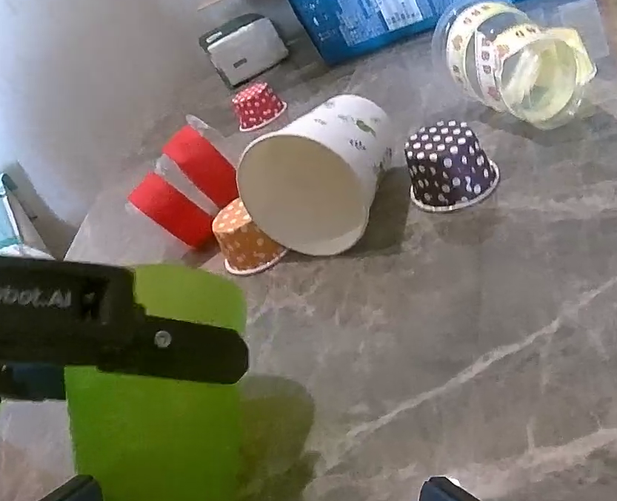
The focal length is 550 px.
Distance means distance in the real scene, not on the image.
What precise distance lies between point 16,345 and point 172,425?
6.6cm

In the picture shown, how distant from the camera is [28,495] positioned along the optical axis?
24.7 cm

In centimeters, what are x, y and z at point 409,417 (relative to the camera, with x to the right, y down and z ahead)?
(3.7, 5.9, 19.1)

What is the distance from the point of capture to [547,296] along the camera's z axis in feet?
0.68

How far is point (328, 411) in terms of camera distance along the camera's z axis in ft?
0.69

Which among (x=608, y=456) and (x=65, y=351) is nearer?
(x=65, y=351)

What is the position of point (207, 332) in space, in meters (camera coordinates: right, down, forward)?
(-0.029, 0.023, 0.153)

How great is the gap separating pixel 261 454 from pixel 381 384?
54 millimetres

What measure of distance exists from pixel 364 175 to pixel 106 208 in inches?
14.12

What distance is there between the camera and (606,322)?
0.18 meters

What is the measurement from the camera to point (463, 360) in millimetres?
201

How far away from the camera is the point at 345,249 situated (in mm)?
284

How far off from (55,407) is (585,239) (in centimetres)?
30.3

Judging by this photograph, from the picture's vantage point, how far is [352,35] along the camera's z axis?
1.755ft

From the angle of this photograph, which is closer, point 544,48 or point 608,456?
point 608,456

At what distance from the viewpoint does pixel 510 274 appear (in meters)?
0.23

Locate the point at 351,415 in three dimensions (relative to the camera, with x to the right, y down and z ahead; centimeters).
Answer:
(1.7, 6.2, 20.4)

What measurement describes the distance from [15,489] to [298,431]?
17.9 centimetres

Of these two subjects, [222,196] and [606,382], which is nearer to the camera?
[606,382]

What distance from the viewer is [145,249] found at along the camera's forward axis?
0.41 m

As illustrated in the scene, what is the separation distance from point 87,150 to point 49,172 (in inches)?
3.33

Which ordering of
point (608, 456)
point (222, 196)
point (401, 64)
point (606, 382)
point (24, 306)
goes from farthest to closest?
point (401, 64) → point (222, 196) → point (606, 382) → point (608, 456) → point (24, 306)

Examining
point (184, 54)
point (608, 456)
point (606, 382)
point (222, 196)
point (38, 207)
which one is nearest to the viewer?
point (608, 456)
